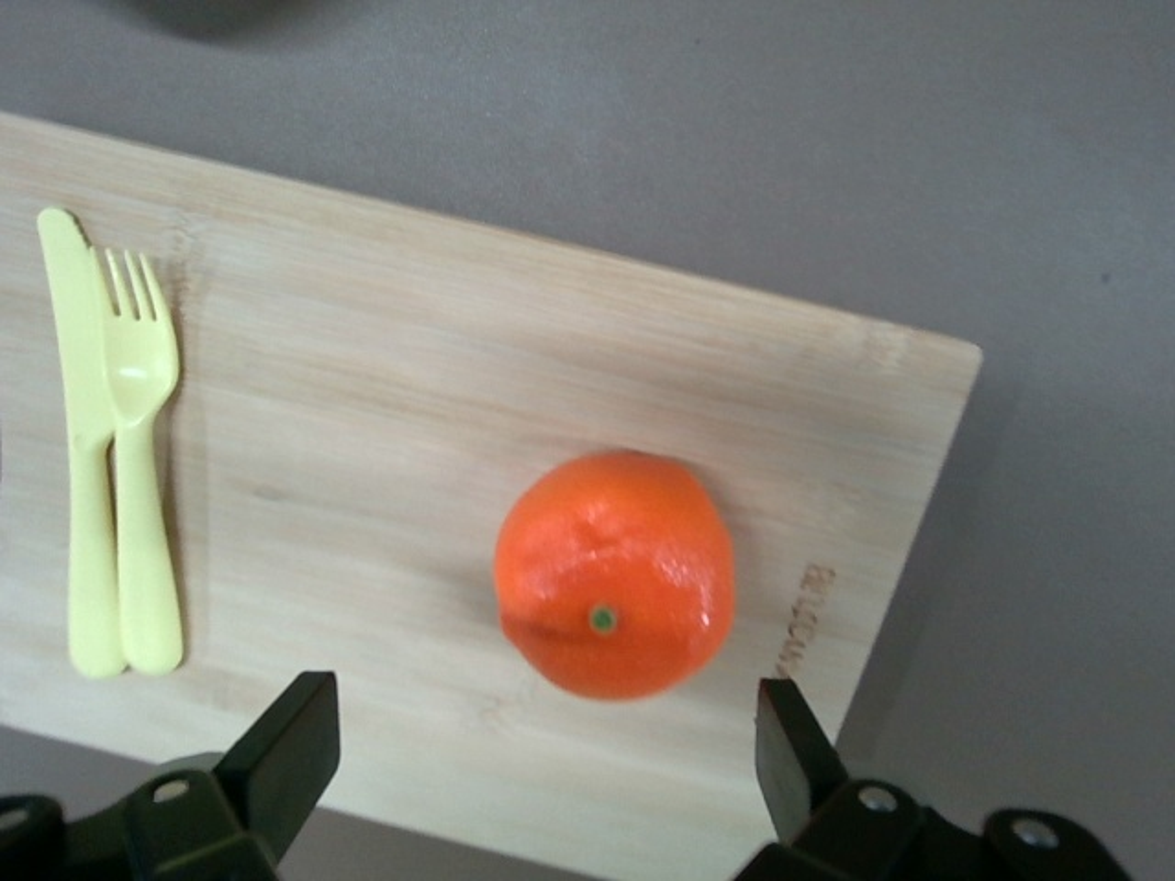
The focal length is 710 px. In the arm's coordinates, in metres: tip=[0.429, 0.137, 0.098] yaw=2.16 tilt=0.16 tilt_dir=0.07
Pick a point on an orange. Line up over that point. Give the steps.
Orange: at (614, 558)
Spot straight below the gripper: (567, 638)
Offset right in the picture ≈ 0.013 m
Offset up in the picture ≈ 0.024 m
Picture right, in the arm's axes = (cos(yaw), sin(yaw)) = (cos(2.16), sin(2.16)) = (-0.556, 0.831)
Picture up, in the arm's axes = (-sin(yaw), cos(yaw)) = (-0.831, -0.556)
Move = offset right × picture right + offset up × picture up = 0.013 × (-0.556, 0.831) + 0.024 × (-0.831, -0.556) = (-0.027, -0.003) m
Goal = tip + move = (0.429, 0.137) + (-0.027, -0.003) = (0.402, 0.134) m
Length of the move = √((-0.027)² + (-0.003)²) = 0.027 m
Lined up before moving (within 0.02 m)? 0.027 ≥ 0.02, so no
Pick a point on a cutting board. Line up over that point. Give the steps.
Cutting board: at (393, 362)
Spot straight below the gripper: (567, 638)
Offset right in the picture ≈ -0.062 m
Offset up in the picture ≈ 0.073 m
Picture right, in the arm's axes = (cos(yaw), sin(yaw)) = (cos(2.16), sin(2.16)) = (-0.556, 0.831)
Picture up, in the arm's axes = (-sin(yaw), cos(yaw)) = (-0.831, -0.556)
Move = offset right × picture right + offset up × picture up = -0.062 × (-0.556, 0.831) + 0.073 × (-0.831, -0.556) = (-0.026, -0.092) m
Goal = tip + move = (0.429, 0.137) + (-0.026, -0.092) = (0.403, 0.045) m
Length of the move = √((-0.026)² + (-0.092)²) = 0.096 m
Lined up before moving (within 0.02 m)? 0.096 ≥ 0.02, so no
